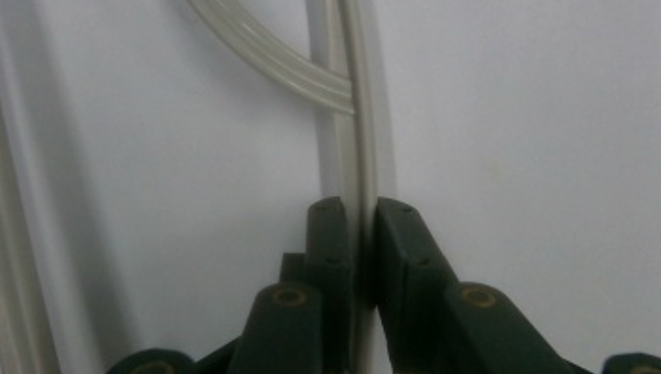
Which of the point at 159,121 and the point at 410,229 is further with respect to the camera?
the point at 159,121

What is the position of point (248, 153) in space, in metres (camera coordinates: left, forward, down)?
(0.022, 0.111, -0.009)

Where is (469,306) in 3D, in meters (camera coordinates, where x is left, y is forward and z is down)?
(-0.022, 0.064, 0.019)

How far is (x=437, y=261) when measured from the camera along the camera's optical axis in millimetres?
71

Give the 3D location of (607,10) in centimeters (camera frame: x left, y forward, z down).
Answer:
(-8.2, 12.5, -5.2)

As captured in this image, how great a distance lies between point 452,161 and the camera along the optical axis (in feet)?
0.383

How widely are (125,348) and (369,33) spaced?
0.355ft

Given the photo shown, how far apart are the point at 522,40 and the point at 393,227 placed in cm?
7.7

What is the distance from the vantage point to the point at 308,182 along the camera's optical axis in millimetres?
104

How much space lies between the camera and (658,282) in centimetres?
12.0

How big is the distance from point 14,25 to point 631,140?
17.6 cm

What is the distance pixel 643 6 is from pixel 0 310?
0.187 meters

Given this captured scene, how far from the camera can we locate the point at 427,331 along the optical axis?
72 millimetres

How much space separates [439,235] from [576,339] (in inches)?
1.97

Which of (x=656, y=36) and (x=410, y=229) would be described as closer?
(x=410, y=229)

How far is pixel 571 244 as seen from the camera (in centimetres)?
11.8

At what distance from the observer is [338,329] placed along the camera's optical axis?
0.232 feet

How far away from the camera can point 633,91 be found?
4.87 inches

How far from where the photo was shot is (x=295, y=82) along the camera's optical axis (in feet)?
0.298

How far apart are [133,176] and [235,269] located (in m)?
0.037

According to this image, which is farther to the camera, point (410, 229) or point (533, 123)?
point (533, 123)
